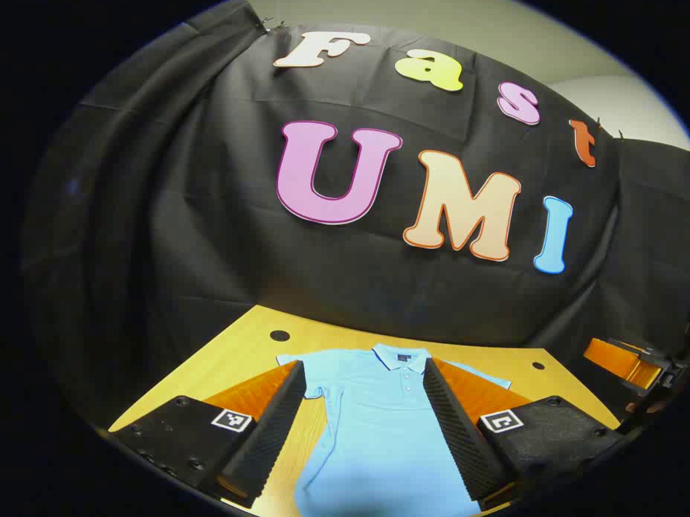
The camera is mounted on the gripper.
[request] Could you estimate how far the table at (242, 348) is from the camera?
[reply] 18.9 in
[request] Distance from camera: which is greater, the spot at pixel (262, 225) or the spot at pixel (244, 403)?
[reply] the spot at pixel (262, 225)
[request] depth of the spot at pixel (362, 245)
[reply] 24.1 in
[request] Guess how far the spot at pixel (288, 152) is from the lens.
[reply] 22.6 in
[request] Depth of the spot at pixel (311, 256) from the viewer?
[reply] 25.1 in
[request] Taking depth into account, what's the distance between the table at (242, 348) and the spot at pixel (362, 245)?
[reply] 16.4 in
